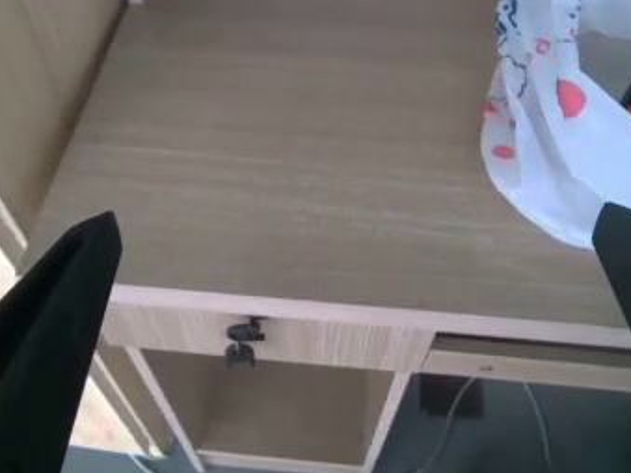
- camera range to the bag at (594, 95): 40.7 cm
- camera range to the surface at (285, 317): 47.3 cm
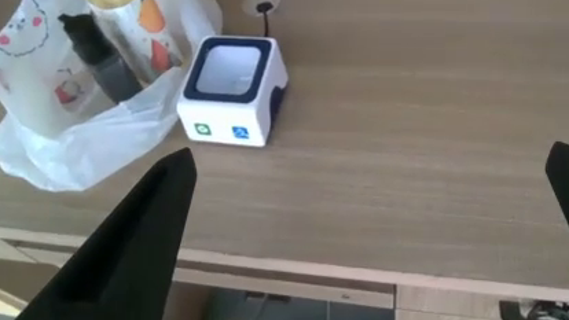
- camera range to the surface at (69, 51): 59.8 cm
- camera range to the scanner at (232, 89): 49.7 cm
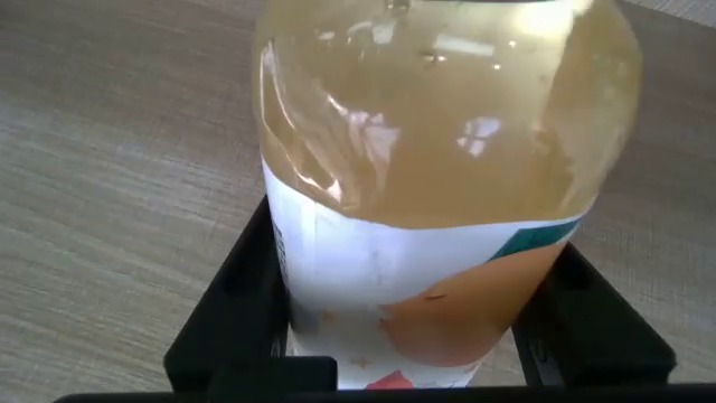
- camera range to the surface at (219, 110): 19.9 cm
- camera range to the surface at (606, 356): 6.8 cm
